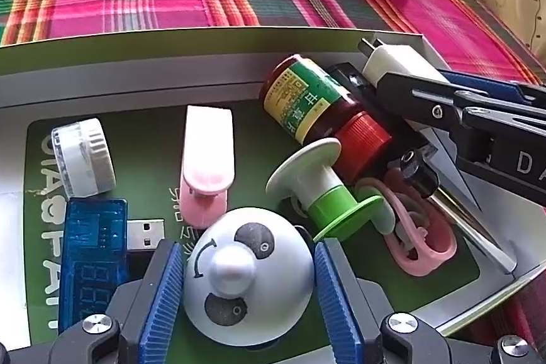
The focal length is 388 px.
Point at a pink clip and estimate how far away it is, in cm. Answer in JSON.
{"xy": [208, 161], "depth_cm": 13.1}
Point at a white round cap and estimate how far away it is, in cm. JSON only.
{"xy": [84, 155], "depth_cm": 12.1}
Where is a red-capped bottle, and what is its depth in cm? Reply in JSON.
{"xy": [312, 105], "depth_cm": 15.4}
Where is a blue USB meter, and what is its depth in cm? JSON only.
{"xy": [93, 256], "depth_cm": 11.1}
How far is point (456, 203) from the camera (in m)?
0.139
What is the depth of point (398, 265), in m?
0.145
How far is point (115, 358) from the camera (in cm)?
7.1
